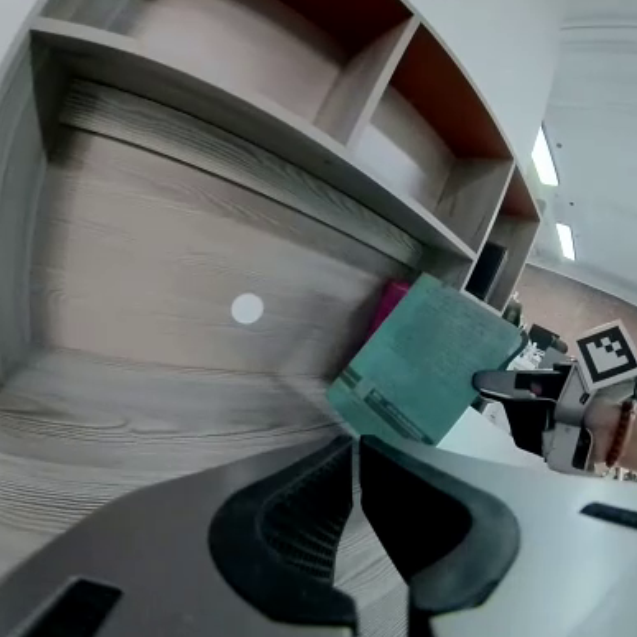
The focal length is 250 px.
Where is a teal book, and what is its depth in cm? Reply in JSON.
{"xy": [409, 382], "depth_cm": 33.5}
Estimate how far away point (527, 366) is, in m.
2.116
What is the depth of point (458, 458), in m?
0.075
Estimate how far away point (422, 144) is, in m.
0.405
